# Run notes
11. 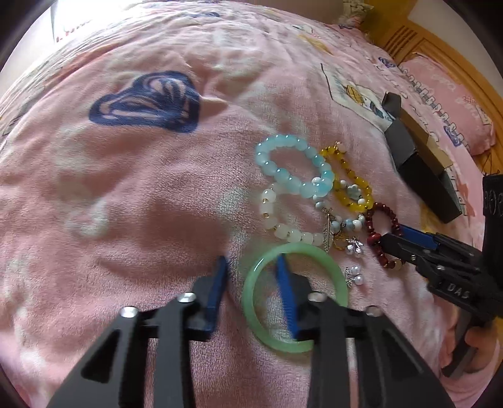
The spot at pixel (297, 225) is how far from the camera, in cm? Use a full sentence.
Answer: The camera is separated from the spot at pixel (297, 225) by 13.6 centimetres.
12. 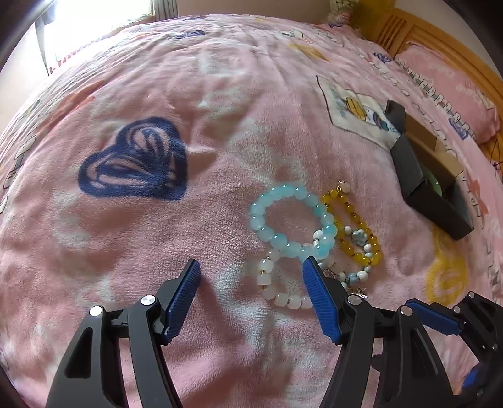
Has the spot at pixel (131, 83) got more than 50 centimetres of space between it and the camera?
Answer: No.
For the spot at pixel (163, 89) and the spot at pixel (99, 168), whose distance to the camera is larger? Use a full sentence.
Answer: Out of the spot at pixel (163, 89) and the spot at pixel (99, 168), the one further from the camera is the spot at pixel (163, 89).
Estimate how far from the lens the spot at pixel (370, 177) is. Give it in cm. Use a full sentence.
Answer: In this image, the depth of the spot at pixel (370, 177) is roughly 16.9 centimetres.
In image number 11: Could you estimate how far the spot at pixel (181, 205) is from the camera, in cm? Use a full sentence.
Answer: The photo places the spot at pixel (181, 205) at a depth of 11.8 centimetres.
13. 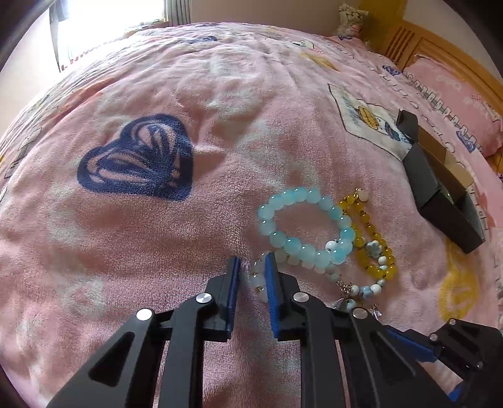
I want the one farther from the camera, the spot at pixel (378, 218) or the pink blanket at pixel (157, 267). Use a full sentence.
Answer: As for the spot at pixel (378, 218) and the pink blanket at pixel (157, 267), the farther away is the spot at pixel (378, 218).
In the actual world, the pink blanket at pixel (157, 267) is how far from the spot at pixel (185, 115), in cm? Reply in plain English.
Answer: Straight-line distance, the pink blanket at pixel (157, 267) to the spot at pixel (185, 115): 15.1 centimetres.
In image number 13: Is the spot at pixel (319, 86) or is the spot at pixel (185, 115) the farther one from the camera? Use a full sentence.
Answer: Between the spot at pixel (319, 86) and the spot at pixel (185, 115), the greater distance from the camera belongs to the spot at pixel (319, 86).
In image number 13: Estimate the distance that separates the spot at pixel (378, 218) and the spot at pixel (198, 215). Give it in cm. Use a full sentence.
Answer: The spot at pixel (198, 215) lies at a distance from the spot at pixel (378, 218) of about 14.9 centimetres.
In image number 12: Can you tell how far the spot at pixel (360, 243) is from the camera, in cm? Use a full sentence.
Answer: The spot at pixel (360, 243) has a depth from the camera of 14.9 centimetres.
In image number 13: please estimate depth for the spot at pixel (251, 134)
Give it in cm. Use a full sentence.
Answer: The photo places the spot at pixel (251, 134) at a depth of 16.8 centimetres.
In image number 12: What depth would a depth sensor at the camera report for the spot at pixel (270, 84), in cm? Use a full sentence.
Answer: The spot at pixel (270, 84) appears at a camera distance of 21.9 centimetres.
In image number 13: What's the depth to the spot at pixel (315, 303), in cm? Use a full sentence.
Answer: Measured from the camera, the spot at pixel (315, 303) is 7.3 centimetres away.
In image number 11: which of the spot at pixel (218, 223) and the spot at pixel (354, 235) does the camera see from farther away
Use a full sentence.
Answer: Measured from the camera, the farther of the spot at pixel (218, 223) and the spot at pixel (354, 235) is the spot at pixel (354, 235).
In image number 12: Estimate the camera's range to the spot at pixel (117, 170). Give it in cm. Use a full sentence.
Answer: Measured from the camera, the spot at pixel (117, 170) is 14.4 centimetres away.
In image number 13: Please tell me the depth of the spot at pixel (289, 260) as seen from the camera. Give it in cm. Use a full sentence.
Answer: Seen from the camera, the spot at pixel (289, 260) lies at a depth of 12.2 centimetres.
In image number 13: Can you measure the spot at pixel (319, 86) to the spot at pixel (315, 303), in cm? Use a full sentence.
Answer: A string stretched from the spot at pixel (319, 86) to the spot at pixel (315, 303) would measure 32.6 centimetres.
